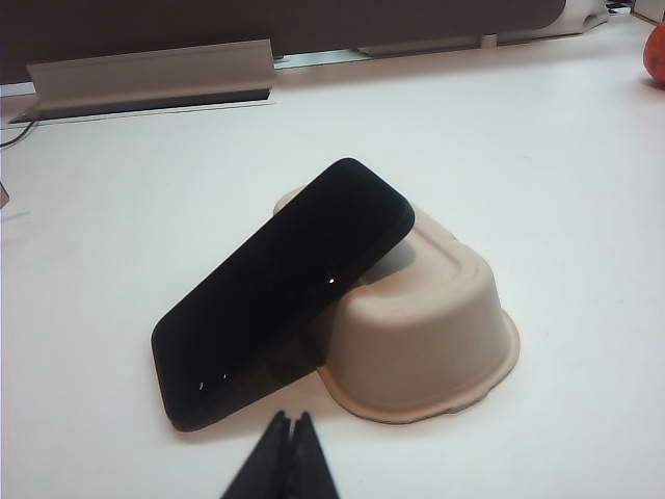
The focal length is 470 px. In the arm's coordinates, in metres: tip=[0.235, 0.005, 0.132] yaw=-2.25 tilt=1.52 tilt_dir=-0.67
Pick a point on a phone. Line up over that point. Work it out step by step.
Phone: at (275, 291)
Going straight down, the gripper lands: below the image
Error right in the image ≈ -0.034 m
Error up in the image ≈ 0.133 m
Image right, in the arm's axes = (cos(yaw), sin(yaw)) = (cos(-2.25), sin(-2.25)) = (-0.628, -0.778)
Image up, in the arm's axes = (-sin(yaw), cos(yaw)) = (0.778, -0.628)
Move = error right × image right + error up × image up = -0.034 × (-0.628, -0.778) + 0.133 × (0.778, -0.628) = (0.125, -0.057) m
Goal = tip + move = (0.235, 0.005) + (0.125, -0.057) = (0.360, -0.052) m
Length of the move = √(0.125² + (-0.057)²) = 0.137 m
Already lined up (within 0.02 m)? 0.137 ≥ 0.02, so no
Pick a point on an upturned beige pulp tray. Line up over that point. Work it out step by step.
Upturned beige pulp tray: at (426, 333)
Going straight down, the gripper lands: below the image
Error right in the image ≈ 0.041 m
Error up in the image ≈ 0.104 m
Image right, in the arm's axes = (cos(yaw), sin(yaw)) = (cos(-2.25), sin(-2.25)) = (-0.628, -0.778)
Image up, in the arm's axes = (-sin(yaw), cos(yaw)) = (0.778, -0.628)
Move = error right × image right + error up × image up = 0.041 × (-0.628, -0.778) + 0.104 × (0.778, -0.628) = (0.055, -0.097) m
Goal = tip + move = (0.235, 0.005) + (0.055, -0.097) = (0.290, -0.092) m
Length of the move = √(0.055² + (-0.097)²) = 0.112 m
Already lined up (within 0.02 m)? 0.112 ≥ 0.02, so no
